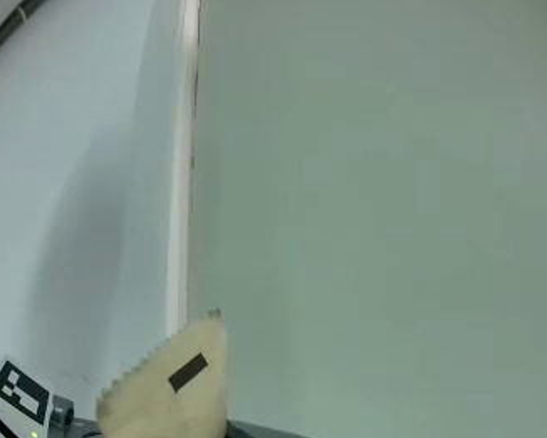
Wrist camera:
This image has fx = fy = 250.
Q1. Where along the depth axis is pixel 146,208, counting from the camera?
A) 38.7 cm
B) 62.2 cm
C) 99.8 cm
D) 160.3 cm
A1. A

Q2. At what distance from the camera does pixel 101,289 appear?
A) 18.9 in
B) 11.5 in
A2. B

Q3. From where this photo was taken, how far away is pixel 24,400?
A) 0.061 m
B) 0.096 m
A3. B

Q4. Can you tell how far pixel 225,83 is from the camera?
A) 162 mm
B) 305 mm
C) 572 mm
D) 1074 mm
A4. C

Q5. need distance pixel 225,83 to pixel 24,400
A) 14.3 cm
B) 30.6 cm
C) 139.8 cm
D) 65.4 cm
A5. D

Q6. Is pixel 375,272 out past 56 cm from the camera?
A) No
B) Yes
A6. A

